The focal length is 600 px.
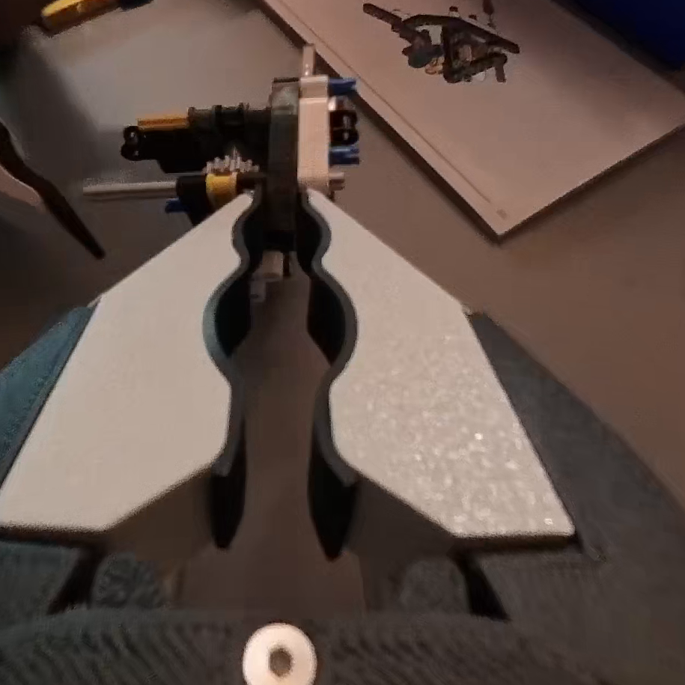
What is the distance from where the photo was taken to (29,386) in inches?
3.10

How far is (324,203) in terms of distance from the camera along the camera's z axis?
0.123 metres

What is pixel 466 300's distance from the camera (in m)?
0.216

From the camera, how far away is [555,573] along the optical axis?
0.222 ft

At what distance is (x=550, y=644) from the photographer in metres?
0.058

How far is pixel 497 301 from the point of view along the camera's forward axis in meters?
0.218

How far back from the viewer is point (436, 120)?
0.246m

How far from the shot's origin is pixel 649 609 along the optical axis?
6.6 cm

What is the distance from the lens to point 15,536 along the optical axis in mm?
65
